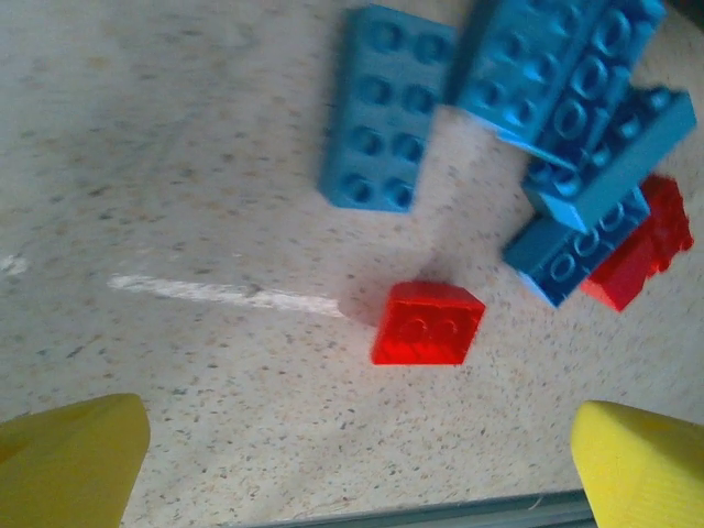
(1) On which side of the small red brick at (x=427, y=322) does the gripper appear in the picture, right or left?
Solution: Left
(2) Say whether the small red brick at (x=427, y=322) appears up or down from the blue bricks in the image.
Solution: Down
